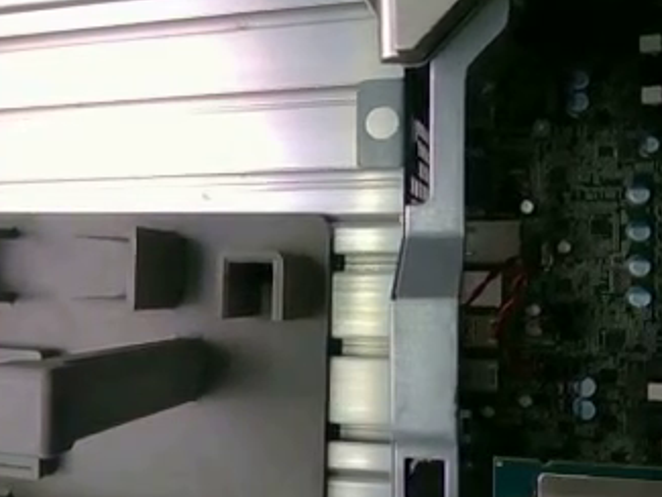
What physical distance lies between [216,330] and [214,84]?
111 mm

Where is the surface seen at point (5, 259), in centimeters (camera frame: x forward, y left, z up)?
(38.3, 15.8, -0.5)

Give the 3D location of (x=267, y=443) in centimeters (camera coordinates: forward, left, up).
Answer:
(34.8, 2.8, -8.4)

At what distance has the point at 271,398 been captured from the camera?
0.348 m

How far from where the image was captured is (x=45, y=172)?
0.385 metres

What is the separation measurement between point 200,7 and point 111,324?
152 mm

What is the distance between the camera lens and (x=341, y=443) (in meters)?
0.345

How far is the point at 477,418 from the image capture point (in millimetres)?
303

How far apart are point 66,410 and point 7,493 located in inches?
6.42

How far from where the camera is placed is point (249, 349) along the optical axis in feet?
1.152

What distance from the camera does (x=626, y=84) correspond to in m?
0.299

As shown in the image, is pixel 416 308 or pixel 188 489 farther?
pixel 188 489

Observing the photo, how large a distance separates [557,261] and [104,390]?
171 millimetres

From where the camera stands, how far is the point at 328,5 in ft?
1.155

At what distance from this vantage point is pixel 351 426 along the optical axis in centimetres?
34.5

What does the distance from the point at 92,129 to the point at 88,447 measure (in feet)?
0.489

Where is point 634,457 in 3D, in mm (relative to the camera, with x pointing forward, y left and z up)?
(296, -110, -76)

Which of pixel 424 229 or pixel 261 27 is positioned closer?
pixel 424 229

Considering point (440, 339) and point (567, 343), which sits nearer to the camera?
point (440, 339)

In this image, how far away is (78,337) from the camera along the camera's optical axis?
1.217 feet

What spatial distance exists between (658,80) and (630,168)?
0.106 ft
